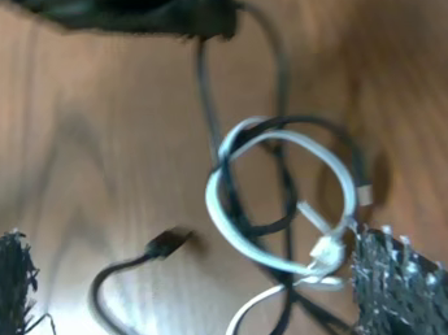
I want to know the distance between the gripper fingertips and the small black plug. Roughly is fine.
21 cm
